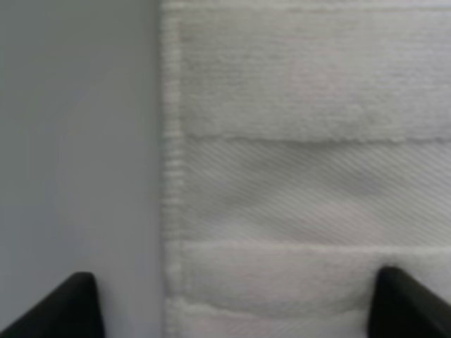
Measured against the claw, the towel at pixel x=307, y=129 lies right.
